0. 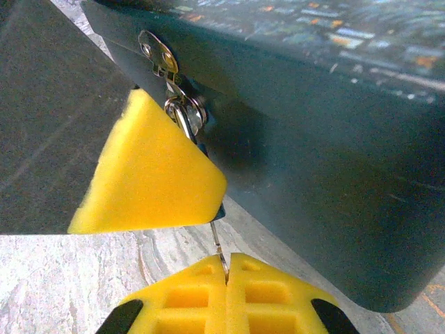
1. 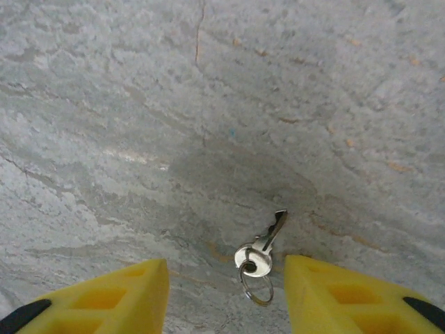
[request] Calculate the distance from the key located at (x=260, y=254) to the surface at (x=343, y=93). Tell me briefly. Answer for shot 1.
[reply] About 0.060 m, straight-line.
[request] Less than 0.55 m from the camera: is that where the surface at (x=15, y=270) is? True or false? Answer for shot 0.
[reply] true
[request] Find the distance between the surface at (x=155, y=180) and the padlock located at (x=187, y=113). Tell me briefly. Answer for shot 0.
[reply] Roughly 0.037 m.
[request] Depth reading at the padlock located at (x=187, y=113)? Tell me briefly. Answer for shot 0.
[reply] I'd estimate 0.095 m.
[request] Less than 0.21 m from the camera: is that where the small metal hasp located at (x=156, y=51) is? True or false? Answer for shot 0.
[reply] true
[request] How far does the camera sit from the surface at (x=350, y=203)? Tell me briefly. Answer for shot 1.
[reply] Its depth is about 0.087 m.
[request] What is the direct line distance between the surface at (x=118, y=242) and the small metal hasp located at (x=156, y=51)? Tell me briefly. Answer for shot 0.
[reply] Somewhere around 0.145 m.
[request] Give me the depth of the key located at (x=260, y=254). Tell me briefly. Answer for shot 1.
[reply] About 0.097 m.
